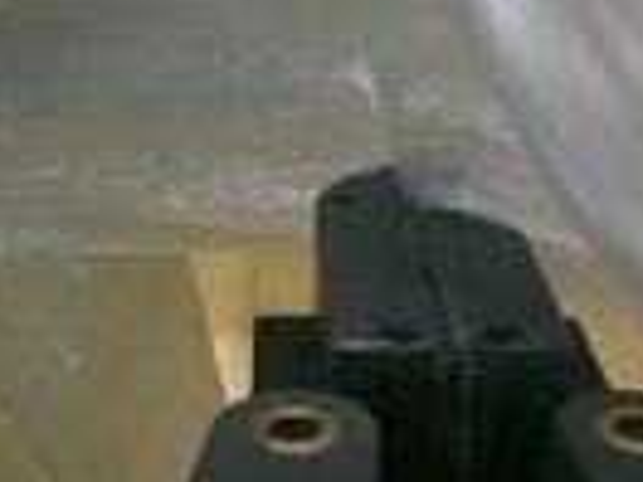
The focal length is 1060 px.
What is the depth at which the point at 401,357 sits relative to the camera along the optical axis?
0.265ft

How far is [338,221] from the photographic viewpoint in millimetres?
98

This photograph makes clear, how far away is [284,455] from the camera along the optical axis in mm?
68

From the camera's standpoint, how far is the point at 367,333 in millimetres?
82

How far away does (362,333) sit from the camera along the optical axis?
0.269 feet

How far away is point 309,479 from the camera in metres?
0.066

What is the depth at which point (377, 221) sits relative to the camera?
0.327 feet

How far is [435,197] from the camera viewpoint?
104 mm
